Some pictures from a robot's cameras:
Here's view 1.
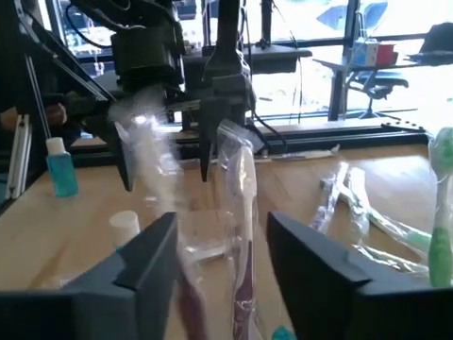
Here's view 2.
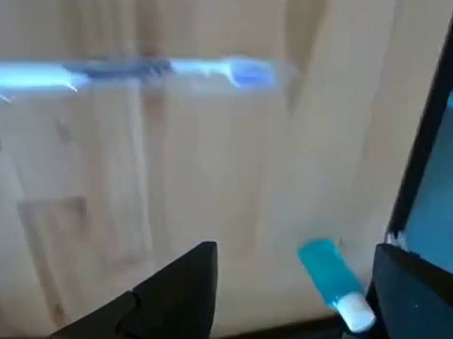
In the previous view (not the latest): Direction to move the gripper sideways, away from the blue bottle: right.
